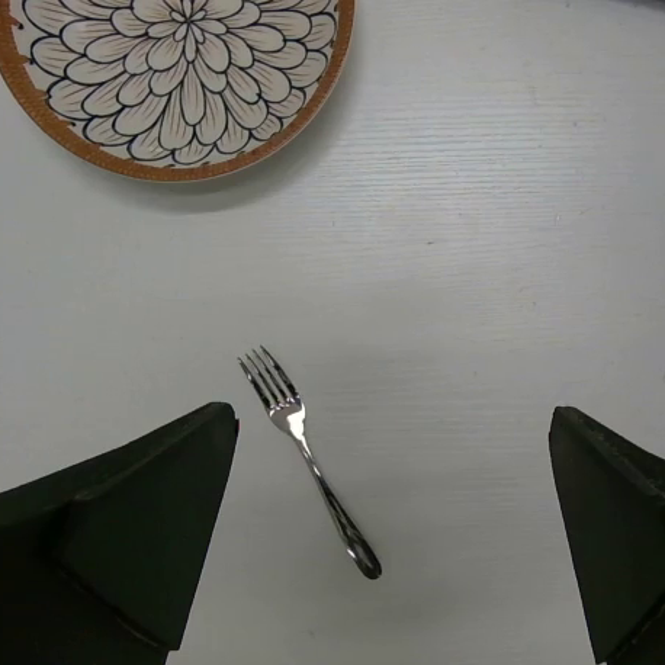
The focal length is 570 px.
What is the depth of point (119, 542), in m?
0.093
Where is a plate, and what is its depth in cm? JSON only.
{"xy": [164, 90], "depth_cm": 34.4}
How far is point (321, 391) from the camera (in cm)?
36.1
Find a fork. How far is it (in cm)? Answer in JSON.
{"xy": [278, 392], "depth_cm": 36.0}
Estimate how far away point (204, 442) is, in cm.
12.8
